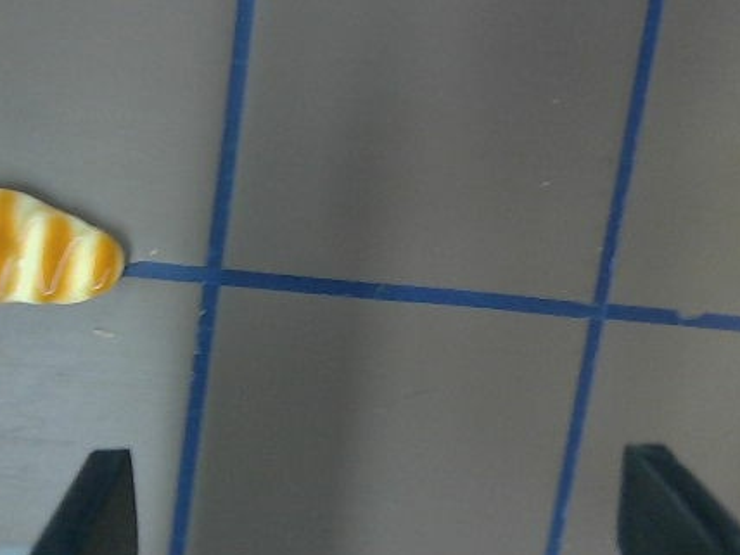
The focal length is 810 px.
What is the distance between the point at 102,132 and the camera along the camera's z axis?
430 mm

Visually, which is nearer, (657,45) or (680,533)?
(680,533)

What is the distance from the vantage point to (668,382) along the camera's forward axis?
1.693 feet

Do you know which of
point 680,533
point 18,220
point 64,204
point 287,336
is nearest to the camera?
point 680,533

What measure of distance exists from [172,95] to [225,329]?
13.3 centimetres

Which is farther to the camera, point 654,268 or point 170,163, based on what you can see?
point 654,268

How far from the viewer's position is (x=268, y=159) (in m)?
0.45

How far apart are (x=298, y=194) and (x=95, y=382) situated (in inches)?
6.15

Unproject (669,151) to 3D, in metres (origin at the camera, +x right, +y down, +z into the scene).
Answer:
(0.178, -0.075, 0.493)

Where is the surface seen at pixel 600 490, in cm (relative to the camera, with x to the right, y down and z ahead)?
(14.4, 13.3, 51.8)

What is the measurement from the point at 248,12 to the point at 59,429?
25.5 centimetres

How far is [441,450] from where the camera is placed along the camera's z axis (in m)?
0.49

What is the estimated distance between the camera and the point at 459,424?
1.619 feet

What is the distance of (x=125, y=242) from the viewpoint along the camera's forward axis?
441 mm

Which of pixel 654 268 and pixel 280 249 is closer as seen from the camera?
pixel 280 249

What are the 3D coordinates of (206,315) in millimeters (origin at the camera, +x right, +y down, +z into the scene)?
(-93, 22, 455)

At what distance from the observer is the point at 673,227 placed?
1.642 feet

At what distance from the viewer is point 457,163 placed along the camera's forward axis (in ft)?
1.54

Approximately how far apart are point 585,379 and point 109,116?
31.9 cm

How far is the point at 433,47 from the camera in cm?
45.7

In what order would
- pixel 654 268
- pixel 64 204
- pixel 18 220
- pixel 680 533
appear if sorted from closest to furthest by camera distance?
pixel 680 533, pixel 18 220, pixel 64 204, pixel 654 268

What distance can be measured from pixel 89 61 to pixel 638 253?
33.6 cm

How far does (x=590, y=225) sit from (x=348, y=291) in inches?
5.91
